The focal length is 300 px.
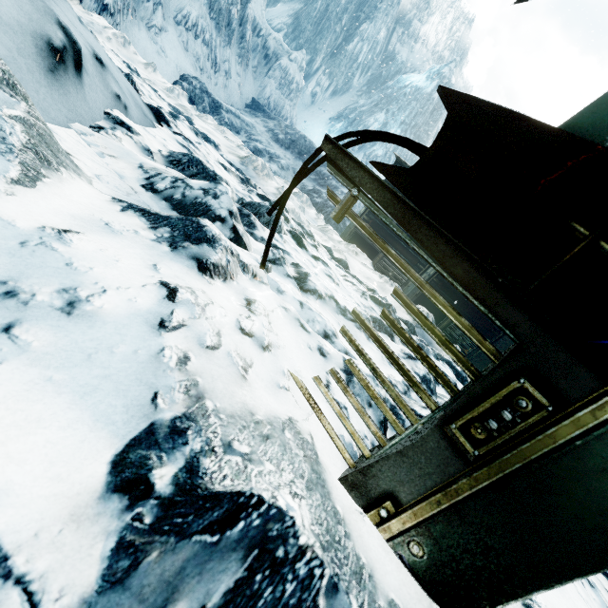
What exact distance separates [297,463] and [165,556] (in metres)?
0.33

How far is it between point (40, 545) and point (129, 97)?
147 inches

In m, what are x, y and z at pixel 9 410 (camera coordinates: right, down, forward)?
(-0.48, 0.18, 0.50)

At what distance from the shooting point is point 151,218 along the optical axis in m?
1.27

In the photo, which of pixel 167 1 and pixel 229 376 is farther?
pixel 167 1

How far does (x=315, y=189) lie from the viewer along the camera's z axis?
17.0 m

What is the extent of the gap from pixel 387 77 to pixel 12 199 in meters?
48.2

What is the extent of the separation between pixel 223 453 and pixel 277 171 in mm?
17936

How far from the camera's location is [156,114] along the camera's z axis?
3.76 m

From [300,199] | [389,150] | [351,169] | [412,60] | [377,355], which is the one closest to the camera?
[351,169]

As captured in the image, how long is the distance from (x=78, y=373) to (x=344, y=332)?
2.33 feet

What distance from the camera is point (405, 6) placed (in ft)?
130

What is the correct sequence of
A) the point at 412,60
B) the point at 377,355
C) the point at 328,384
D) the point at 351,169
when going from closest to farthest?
the point at 351,169 < the point at 328,384 < the point at 377,355 < the point at 412,60

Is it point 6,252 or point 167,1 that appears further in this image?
point 167,1

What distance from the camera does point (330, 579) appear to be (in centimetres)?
56

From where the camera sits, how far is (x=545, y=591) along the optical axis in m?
0.63

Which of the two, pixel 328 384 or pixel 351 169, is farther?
pixel 328 384

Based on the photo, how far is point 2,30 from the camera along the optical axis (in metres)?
1.46

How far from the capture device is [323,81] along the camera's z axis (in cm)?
3669

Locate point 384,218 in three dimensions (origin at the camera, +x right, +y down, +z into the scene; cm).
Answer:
(25, -26, 95)

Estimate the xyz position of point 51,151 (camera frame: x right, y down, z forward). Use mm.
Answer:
(-952, -576, 1147)

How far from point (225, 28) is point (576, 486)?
26.4 metres

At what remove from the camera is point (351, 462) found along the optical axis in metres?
0.97
